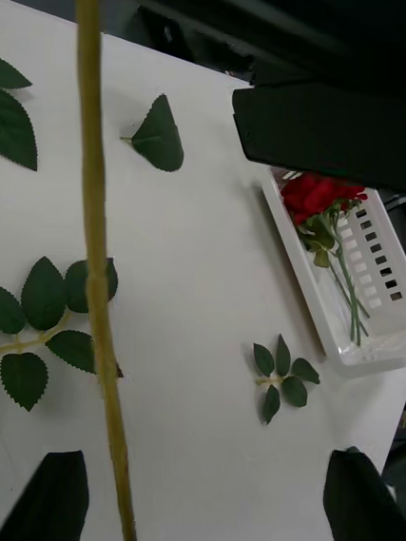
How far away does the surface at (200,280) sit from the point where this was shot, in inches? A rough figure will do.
17 in.
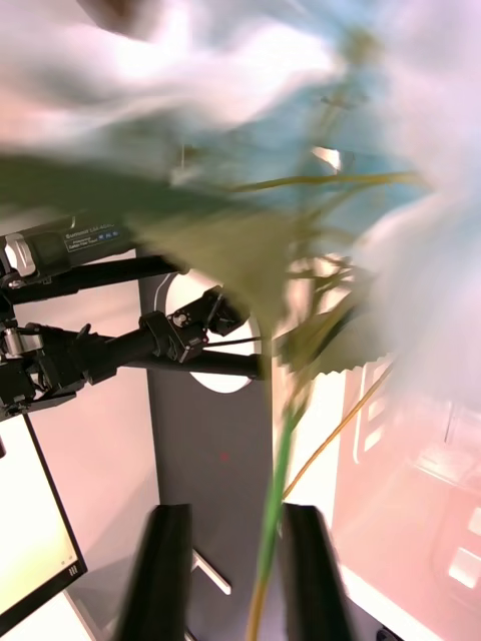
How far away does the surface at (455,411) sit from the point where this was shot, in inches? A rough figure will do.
11 in.
